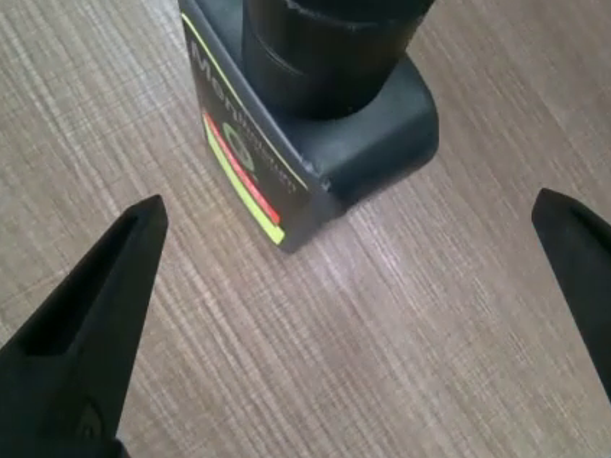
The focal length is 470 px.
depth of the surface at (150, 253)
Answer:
Approx. 107 millimeters.
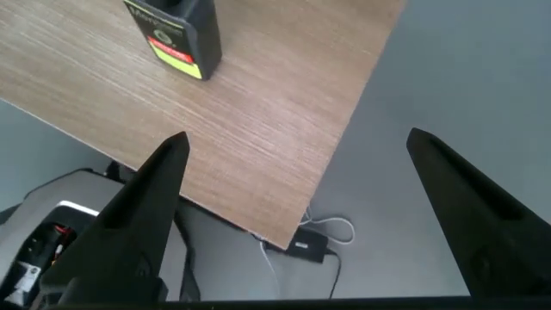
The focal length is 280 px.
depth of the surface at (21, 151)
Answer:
Approx. 926 millimeters.
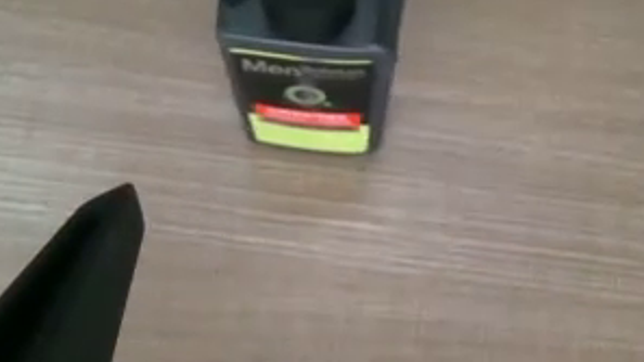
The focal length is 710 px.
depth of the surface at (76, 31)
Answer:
Approx. 362 millimeters.
